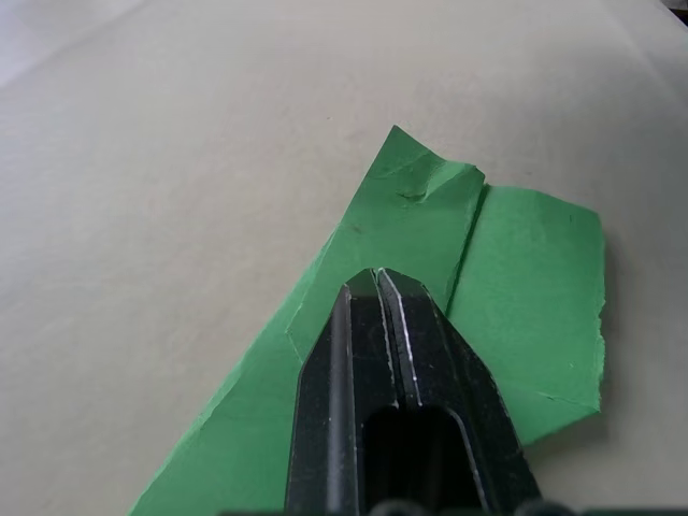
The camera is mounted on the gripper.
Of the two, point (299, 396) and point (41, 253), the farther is point (41, 253).
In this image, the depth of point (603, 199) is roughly 13.8 cm.
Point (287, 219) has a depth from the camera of 12.5 cm.
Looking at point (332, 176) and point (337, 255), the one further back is point (332, 176).
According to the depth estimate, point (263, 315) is 10.4 cm from the camera.
